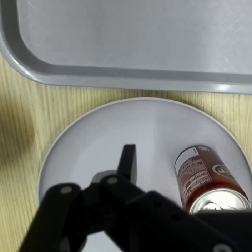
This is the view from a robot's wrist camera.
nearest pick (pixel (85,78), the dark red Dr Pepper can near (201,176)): dark red Dr Pepper can near (201,176)
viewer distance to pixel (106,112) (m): 0.30
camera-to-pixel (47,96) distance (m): 0.31
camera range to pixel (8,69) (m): 0.30
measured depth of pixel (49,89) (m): 0.31
